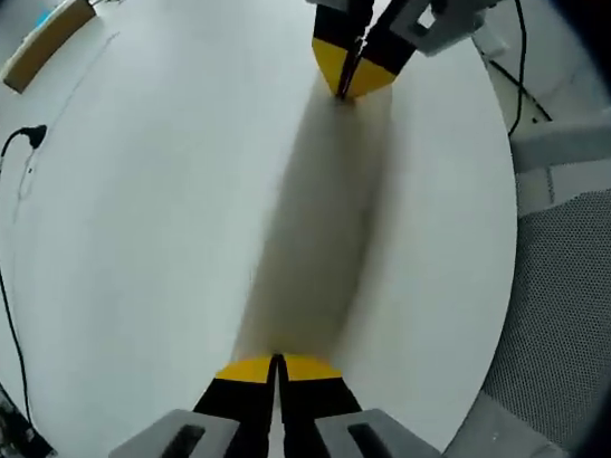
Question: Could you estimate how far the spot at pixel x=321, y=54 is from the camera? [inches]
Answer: Around 4.4 in

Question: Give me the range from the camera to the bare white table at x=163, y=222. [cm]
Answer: Around 14.8 cm

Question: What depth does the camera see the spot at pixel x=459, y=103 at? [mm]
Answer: Around 186 mm

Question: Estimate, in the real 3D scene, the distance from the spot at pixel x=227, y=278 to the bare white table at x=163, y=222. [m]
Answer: Around 0.063 m

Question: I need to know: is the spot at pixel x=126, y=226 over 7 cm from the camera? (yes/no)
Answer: Yes

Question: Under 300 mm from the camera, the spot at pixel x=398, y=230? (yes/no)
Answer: Yes

